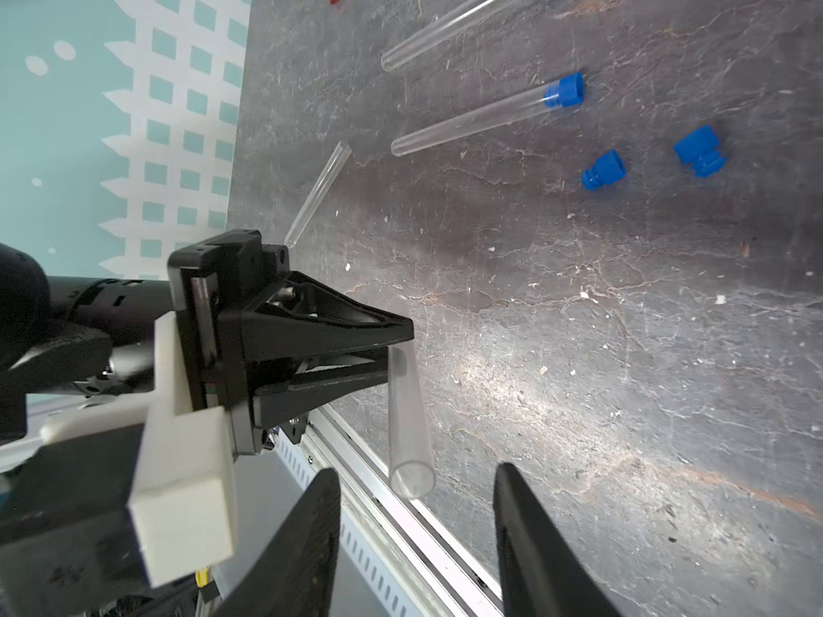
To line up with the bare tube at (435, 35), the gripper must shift right.
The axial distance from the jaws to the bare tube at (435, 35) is 29.0 centimetres.
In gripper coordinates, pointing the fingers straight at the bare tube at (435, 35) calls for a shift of 1.7 centimetres right and 14.3 centimetres up.
